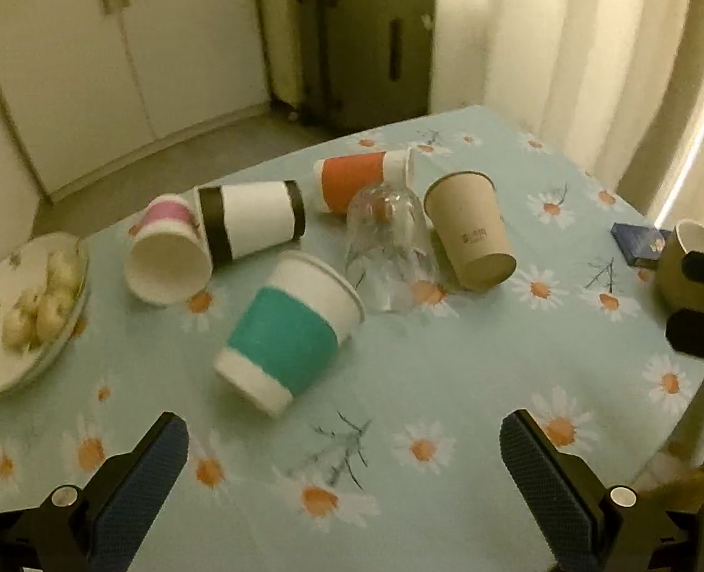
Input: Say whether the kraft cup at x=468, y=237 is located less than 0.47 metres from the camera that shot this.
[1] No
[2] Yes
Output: [2]
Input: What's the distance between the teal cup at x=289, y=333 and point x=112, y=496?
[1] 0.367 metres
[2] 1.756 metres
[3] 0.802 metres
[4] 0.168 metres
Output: [4]
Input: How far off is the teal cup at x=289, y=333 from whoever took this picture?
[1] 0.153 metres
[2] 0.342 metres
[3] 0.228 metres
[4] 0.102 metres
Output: [3]
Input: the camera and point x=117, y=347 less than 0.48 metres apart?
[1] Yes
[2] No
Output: [1]
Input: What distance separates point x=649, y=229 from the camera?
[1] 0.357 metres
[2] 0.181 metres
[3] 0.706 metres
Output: [1]
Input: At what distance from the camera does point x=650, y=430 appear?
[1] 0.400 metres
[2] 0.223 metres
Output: [2]
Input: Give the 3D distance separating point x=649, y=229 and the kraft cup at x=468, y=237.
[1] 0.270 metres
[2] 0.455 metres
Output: [1]
